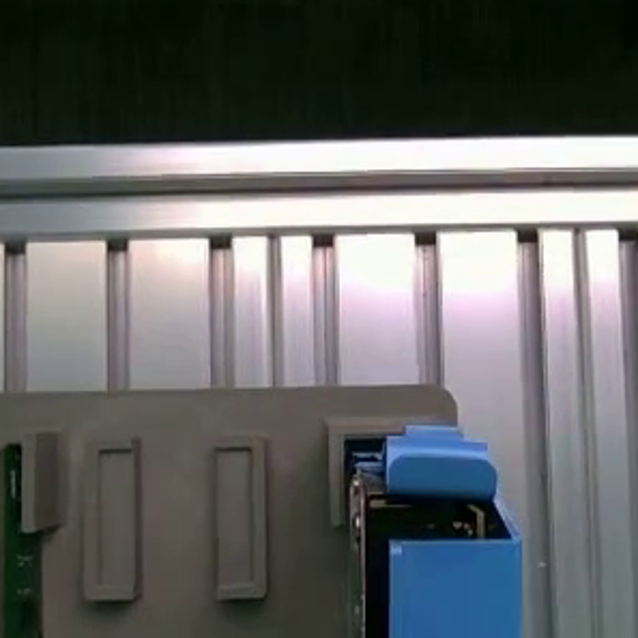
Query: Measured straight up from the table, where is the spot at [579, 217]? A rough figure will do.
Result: 0 cm
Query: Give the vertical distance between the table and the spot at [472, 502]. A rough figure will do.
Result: 19 cm
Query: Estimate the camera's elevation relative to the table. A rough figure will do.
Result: 32 cm
